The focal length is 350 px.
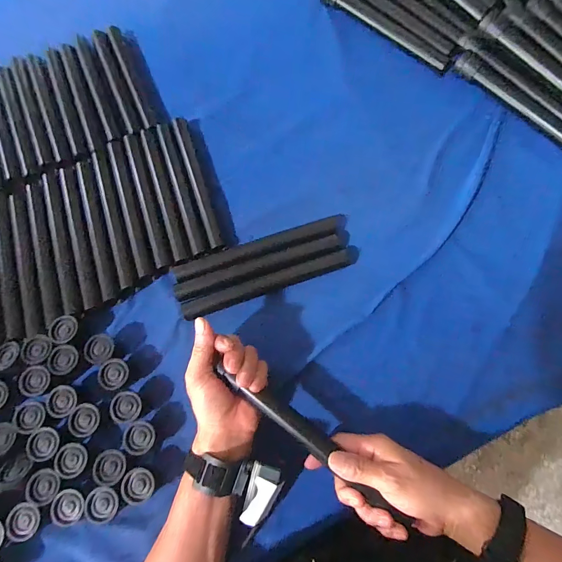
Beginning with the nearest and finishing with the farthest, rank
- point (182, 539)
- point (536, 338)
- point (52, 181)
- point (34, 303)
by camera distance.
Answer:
1. point (182, 539)
2. point (536, 338)
3. point (34, 303)
4. point (52, 181)

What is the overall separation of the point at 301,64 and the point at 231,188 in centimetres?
27.2

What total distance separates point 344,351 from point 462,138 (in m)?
0.362

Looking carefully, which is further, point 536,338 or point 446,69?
point 446,69

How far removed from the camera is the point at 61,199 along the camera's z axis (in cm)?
52.0

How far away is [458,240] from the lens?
1.487ft

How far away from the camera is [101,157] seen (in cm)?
53.9

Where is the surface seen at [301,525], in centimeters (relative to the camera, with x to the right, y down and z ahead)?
(2.5, 28.3, 38.3)

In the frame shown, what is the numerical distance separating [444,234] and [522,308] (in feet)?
0.447

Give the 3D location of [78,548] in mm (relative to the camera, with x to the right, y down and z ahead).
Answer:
(-227, 303, 388)

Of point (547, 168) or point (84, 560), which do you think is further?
point (547, 168)

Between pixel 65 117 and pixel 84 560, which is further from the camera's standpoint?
pixel 65 117

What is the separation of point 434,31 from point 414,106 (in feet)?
0.452

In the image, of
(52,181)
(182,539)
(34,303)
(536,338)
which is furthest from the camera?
(52,181)

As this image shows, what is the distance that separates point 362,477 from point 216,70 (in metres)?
0.629

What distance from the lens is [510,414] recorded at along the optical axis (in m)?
0.396

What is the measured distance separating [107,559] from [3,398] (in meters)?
0.217

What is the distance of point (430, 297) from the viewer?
43.7 cm

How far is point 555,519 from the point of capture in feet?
3.103

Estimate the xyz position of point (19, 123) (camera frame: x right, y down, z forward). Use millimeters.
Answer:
(-403, -242, 573)

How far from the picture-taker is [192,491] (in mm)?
339

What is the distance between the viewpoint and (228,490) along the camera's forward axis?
13.51 inches

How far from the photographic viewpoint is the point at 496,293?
1.415ft
